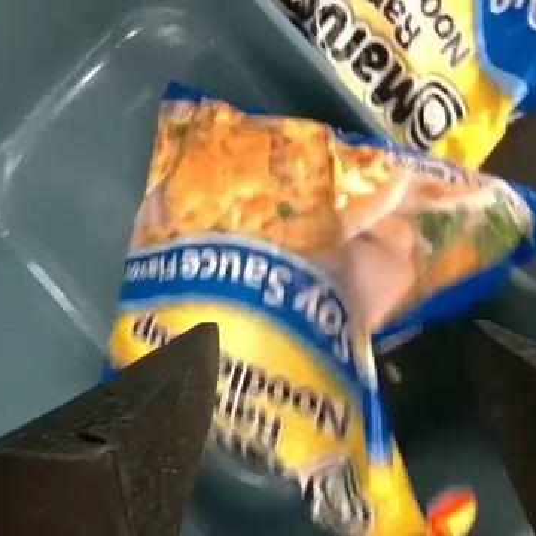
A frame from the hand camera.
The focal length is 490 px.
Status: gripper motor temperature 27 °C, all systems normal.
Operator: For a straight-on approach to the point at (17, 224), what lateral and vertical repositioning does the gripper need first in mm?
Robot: That's 124mm left and 5mm up.
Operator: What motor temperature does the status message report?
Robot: 27 °C
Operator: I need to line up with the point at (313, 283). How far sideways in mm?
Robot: Looks like 10mm left.
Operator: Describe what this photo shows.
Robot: Two dark gripper jaws reach in from the bottom left and right edges, near a ramen noodle packet with upside-down lettering and a picture of food. Part of another yellow and blue packet is at the top right. Behind them is a grey-green plastic container, and a small red and yellow item is near the bottom.
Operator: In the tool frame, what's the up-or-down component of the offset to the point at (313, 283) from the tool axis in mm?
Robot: Offset is 12mm up.
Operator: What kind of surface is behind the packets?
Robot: It is a smooth, shiny, grey-green plastic surface that looks like a bin or tray.
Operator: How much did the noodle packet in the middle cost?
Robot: The photo can't tell me that.
